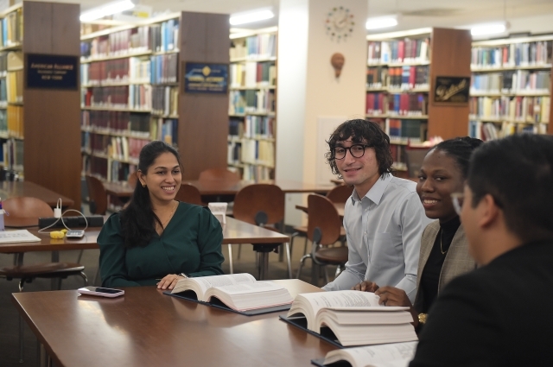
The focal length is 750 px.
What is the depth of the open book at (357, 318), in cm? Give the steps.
Edges: (281, 317), (409, 309)
Actual size ≈ 33.9 cm
Size in pixels = √((409 − 281)² + (317 − 309)²) = 128 px
Depth = focal length × actual size ÷ size in pixels = 750 × 33.9 ÷ 128 = 198.6 cm
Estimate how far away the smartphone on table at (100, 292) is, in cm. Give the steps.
Edges: (77, 289), (123, 294)
Actual size ≈ 15.8 cm
Size in pixels = √((123 − 77)² + (294 − 289)²) = 46 px
Depth = focal length × actual size ÷ size in pixels = 750 × 15.8 ÷ 46 = 257.6 cm
